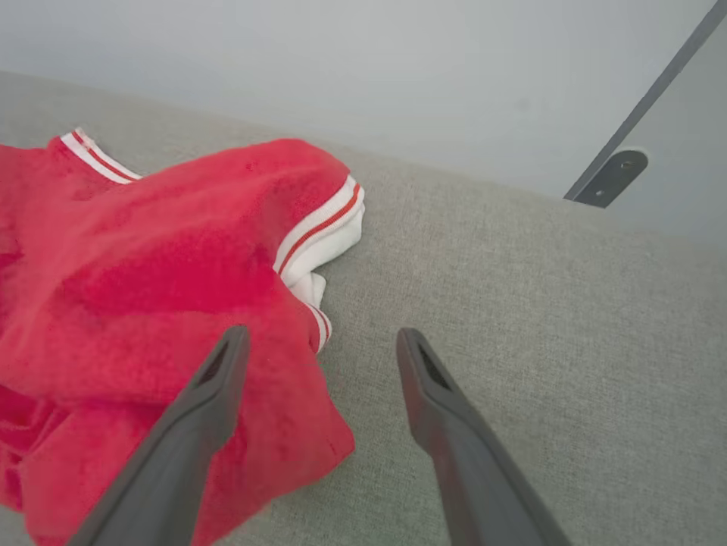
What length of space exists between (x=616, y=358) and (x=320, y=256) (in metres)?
0.195

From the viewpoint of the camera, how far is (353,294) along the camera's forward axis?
0.783 feet

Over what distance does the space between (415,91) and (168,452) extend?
44.4cm

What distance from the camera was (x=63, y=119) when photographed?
11.65 inches

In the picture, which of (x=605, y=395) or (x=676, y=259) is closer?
(x=605, y=395)

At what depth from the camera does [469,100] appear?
1.402 ft

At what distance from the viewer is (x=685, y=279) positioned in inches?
12.00

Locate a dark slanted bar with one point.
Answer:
(606, 179)

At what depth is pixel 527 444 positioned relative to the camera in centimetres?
21.1

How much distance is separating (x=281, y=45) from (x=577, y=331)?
40.2cm

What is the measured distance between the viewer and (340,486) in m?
0.183

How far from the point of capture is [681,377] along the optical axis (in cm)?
25.4

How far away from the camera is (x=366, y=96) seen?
446 mm

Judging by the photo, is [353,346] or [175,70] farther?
[175,70]

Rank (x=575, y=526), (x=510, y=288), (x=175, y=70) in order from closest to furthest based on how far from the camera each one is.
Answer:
1. (x=575, y=526)
2. (x=510, y=288)
3. (x=175, y=70)

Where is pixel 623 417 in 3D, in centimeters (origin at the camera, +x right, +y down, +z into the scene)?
(14.9, 8.3, 23.1)

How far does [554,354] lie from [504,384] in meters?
0.042

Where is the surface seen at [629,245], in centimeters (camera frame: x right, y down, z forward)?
(20.5, -2.1, 31.3)
